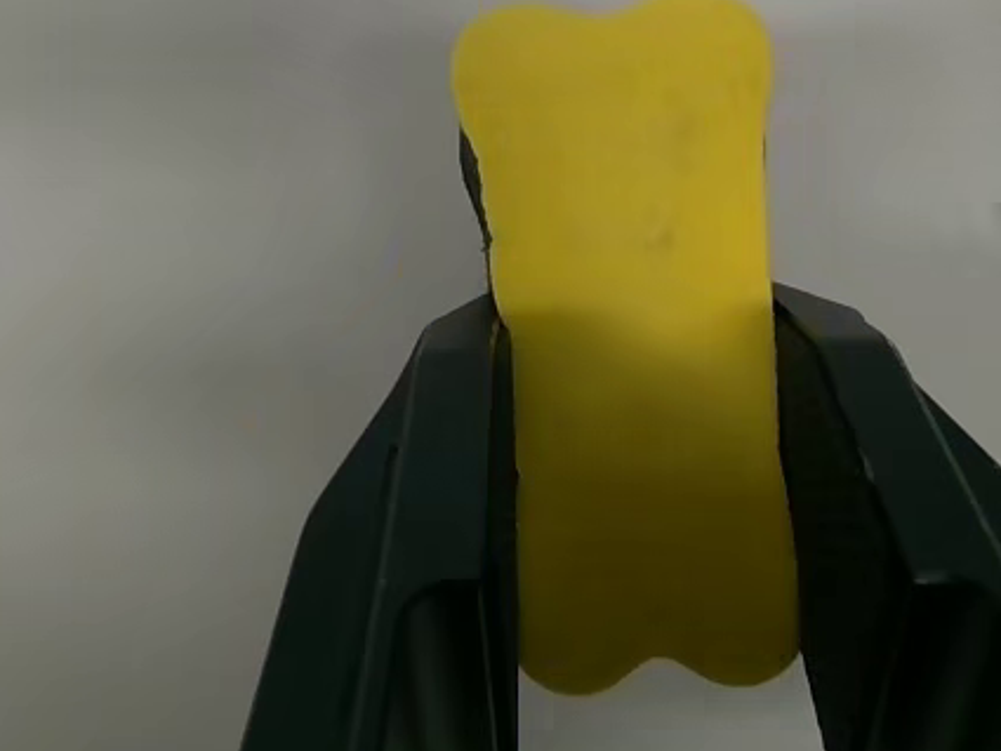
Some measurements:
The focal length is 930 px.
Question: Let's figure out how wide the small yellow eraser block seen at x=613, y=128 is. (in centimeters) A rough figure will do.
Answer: That'd be about 2 centimeters.

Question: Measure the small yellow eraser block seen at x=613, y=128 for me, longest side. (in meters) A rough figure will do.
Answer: Best guess, 0.06 meters.

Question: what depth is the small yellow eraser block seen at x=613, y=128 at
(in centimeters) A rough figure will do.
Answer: Maybe 9 centimeters.

